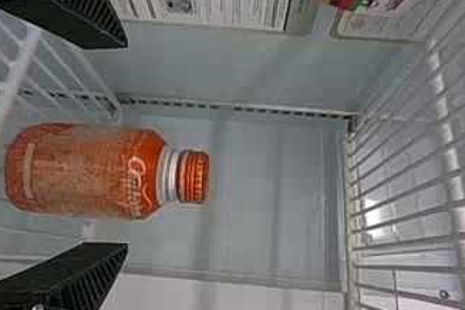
Not the length, the width: how wide is the bottle, in millimeters? Tell me briefly.
=> roughly 62 millimeters
How long is it, the bottle, in millimeters? Tell me briefly.
=> It measures roughly 130 millimeters.
the depth at the bottle, in millimeters? Tell me briefly.
=> Somewhere near 193 millimeters.
